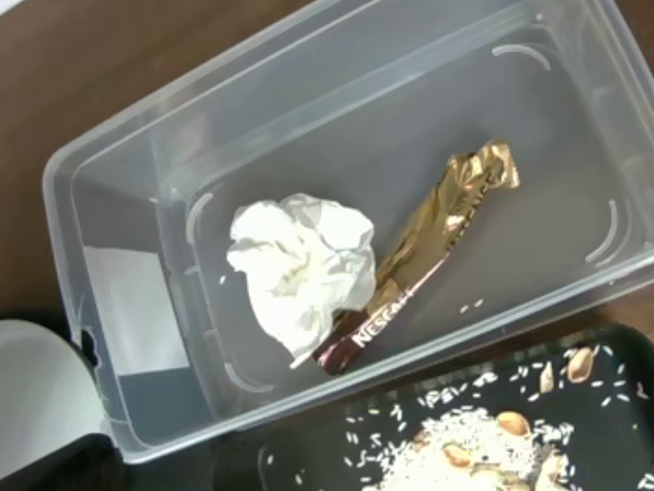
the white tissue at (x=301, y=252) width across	8.3 cm
